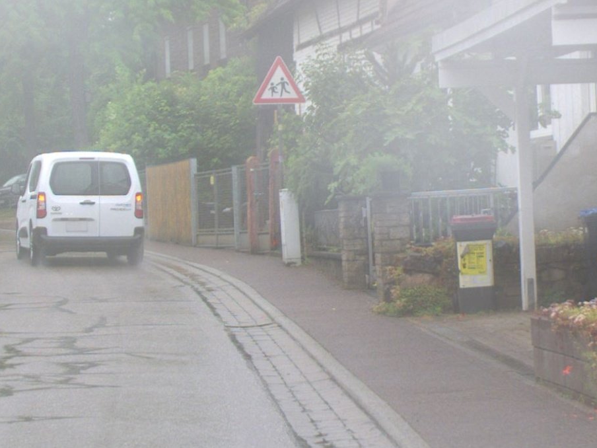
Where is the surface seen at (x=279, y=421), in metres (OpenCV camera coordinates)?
(-0.12, 1.19, 13.75)

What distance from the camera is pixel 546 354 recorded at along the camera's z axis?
56.4ft

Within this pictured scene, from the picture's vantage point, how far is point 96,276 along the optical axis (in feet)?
101

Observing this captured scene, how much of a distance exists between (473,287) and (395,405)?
783cm

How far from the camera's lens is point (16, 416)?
1383 cm

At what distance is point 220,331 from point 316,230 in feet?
38.2

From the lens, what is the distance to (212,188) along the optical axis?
4321 cm

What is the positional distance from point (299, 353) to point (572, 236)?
4.88 metres

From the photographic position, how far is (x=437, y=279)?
22060 millimetres

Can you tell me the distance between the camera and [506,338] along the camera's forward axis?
1878cm

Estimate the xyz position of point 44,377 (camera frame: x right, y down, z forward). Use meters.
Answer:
(-1.84, 1.11, 16.43)

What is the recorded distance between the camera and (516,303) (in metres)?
21.8

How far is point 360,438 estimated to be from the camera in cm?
1297

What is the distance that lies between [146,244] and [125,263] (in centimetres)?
45

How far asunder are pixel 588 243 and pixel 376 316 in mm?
2187

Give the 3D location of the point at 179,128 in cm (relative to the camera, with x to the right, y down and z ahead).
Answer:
(-271, -215, 5121)

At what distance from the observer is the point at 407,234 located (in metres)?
22.8

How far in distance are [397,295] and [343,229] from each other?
7373mm
